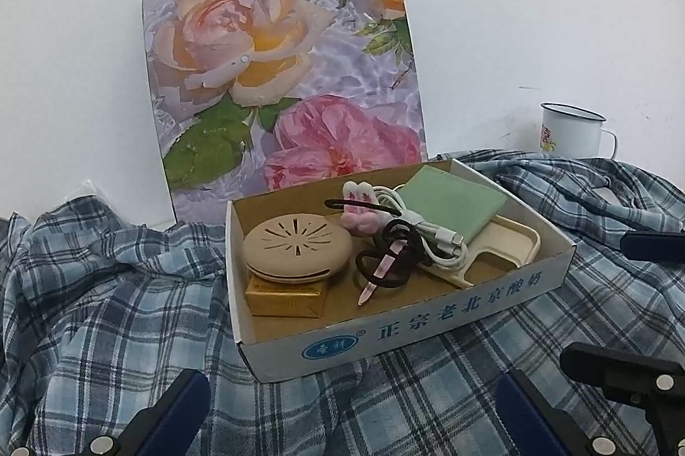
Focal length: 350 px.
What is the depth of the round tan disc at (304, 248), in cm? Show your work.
Actual size: about 7.8 cm
Edge pixels: (243, 248), (352, 248)
Size in the image = 352 - 243 = 109 px
Depth = focal length * actual size / size in the image = 350 * 7.8 / 109 = 25.0 cm
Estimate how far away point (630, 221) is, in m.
0.28
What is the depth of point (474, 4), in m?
0.36
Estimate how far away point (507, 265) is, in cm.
25.0
